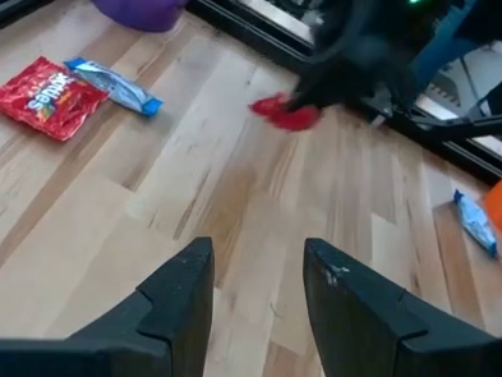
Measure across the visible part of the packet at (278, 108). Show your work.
Actual size ≈ 5.7 cm
Endpoints: (258, 100), (314, 125)
Apparent size = √((314 - 258)² + (125 - 100)²) = 61 px
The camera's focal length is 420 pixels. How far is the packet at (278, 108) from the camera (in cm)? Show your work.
Distance from the camera = focal length × actual size / apparent size = 420 × 5.7 / 61 = 39.2 cm
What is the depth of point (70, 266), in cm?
26.6
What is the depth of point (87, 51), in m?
0.41
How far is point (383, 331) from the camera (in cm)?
6.4
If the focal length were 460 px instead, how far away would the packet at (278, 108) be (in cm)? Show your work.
Distance from the camera = focal length × actual size / apparent size = 460 × 5.7 / 61 = 43.0 cm
